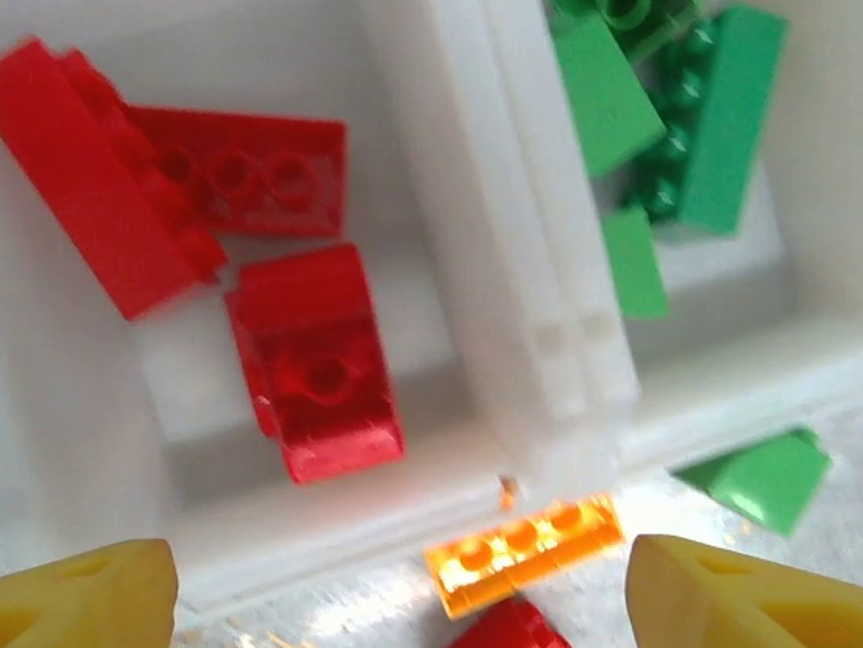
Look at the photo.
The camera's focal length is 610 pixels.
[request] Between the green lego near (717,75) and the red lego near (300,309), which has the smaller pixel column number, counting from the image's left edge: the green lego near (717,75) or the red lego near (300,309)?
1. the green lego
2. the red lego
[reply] 2.
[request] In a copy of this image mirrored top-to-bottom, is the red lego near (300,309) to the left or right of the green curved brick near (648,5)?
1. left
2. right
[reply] 1.
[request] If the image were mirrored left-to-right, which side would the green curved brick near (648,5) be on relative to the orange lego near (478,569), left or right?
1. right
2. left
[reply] 2.
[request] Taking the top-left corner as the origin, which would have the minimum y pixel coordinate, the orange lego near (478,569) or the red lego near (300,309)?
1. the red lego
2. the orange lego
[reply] 1.
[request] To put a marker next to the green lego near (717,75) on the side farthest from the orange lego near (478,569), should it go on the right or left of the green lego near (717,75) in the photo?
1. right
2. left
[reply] 1.
